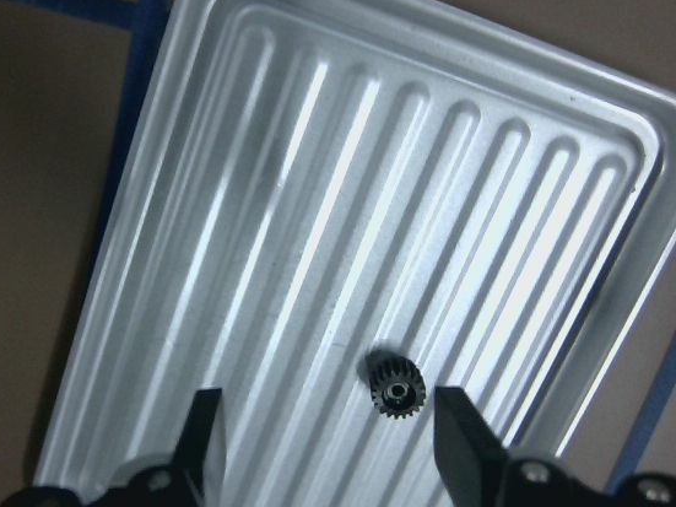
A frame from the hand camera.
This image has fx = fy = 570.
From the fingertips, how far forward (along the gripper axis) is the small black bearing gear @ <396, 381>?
6.2 centimeters in the pointing direction.
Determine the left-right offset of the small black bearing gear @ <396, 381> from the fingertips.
Around 3.1 centimeters to the right.
